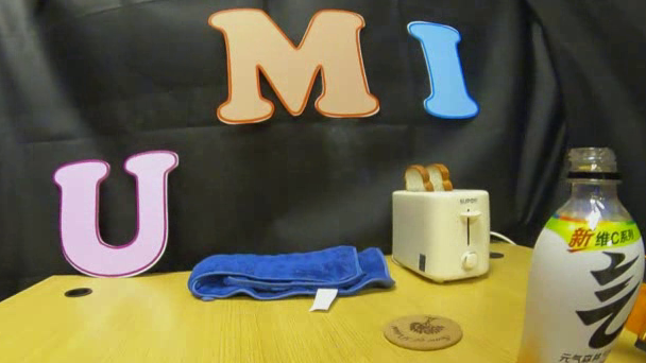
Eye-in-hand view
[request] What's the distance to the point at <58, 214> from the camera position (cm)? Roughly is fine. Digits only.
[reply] 56
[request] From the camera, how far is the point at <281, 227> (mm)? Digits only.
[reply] 687
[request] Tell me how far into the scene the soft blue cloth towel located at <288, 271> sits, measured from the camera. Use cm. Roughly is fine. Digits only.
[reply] 53
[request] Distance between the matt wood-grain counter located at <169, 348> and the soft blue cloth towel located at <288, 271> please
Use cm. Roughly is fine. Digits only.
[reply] 27
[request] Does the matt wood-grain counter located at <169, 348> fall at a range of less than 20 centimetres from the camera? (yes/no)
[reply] no
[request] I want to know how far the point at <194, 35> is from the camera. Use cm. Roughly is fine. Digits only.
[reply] 65
